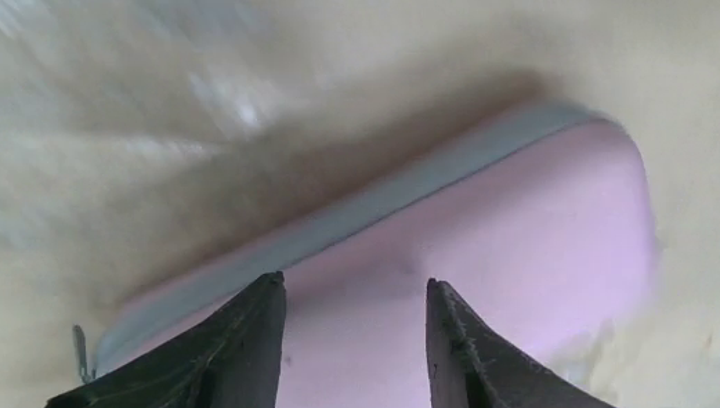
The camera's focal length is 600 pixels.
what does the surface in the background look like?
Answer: it's a beige surface with some shiny, blurry highlights on it.
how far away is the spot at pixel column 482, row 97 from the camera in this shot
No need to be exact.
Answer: 190 mm
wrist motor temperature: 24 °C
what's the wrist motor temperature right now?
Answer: 24 °C
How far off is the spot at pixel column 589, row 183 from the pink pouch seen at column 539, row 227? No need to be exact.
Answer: 19 mm
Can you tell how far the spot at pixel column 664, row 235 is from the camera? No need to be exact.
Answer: 276 mm
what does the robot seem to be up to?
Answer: reaching to grab an item
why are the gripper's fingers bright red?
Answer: they aren't red, they're black
